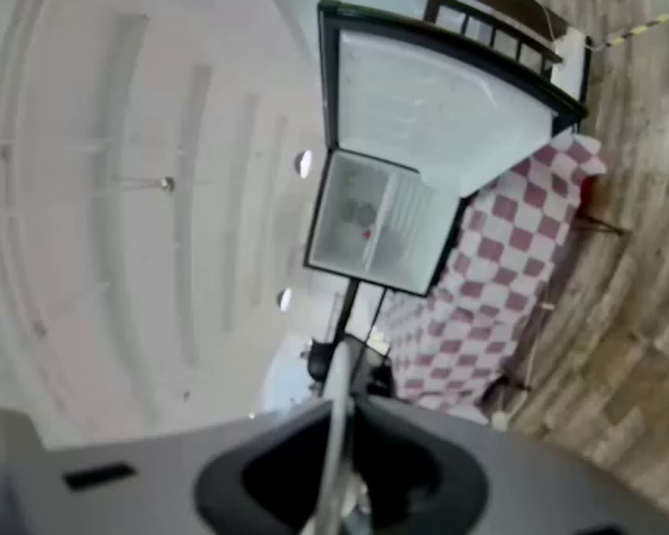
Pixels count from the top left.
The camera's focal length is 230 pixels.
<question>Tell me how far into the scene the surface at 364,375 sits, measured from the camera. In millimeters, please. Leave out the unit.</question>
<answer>1361</answer>
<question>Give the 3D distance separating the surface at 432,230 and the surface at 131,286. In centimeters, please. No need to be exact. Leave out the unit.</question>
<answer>329</answer>
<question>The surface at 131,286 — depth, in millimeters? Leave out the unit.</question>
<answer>2404</answer>
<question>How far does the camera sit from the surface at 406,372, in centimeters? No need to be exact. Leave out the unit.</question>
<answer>84</answer>
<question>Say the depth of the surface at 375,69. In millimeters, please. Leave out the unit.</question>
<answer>344</answer>
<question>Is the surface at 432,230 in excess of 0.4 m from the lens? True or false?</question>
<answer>true</answer>
